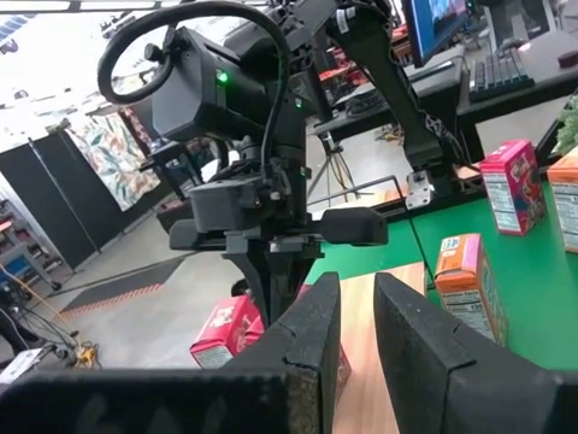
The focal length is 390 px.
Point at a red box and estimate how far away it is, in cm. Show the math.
Pixel: (508, 166)
Endpoints: (503, 143), (522, 234)
Size in the image = √((522 - 503)² + (234 - 143)²) = 93 px
Actual size ≈ 13.7 cm
Depth = focal length · actual size / size in the image = 390 · 13.7 / 93 = 57.5 cm
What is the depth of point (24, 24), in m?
4.79
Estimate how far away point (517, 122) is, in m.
2.94
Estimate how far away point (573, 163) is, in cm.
45.2
